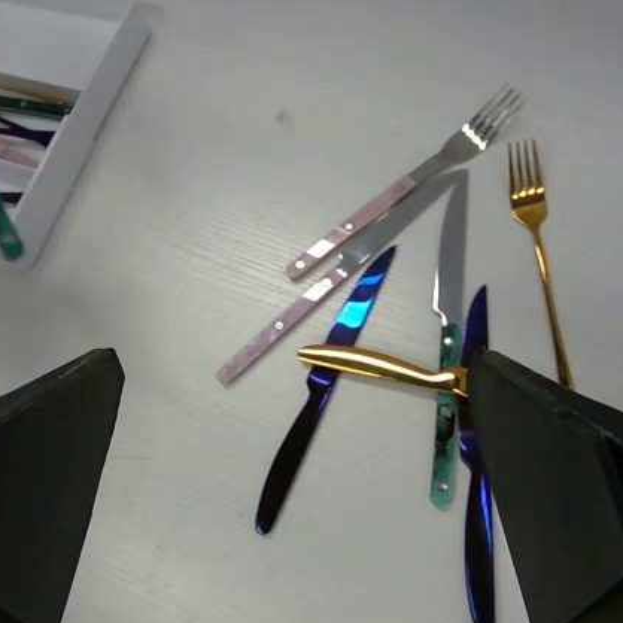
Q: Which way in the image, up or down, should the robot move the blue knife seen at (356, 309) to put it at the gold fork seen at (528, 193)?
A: up
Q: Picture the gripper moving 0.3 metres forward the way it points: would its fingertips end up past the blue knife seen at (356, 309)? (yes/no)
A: yes
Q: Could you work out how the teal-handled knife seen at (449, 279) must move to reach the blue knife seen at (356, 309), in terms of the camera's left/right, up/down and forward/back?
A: left 0.063 metres / down 0.021 metres / forward 0.005 metres
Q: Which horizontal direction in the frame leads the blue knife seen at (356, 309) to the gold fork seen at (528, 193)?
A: right
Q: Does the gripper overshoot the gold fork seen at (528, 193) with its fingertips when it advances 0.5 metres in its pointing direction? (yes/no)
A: yes
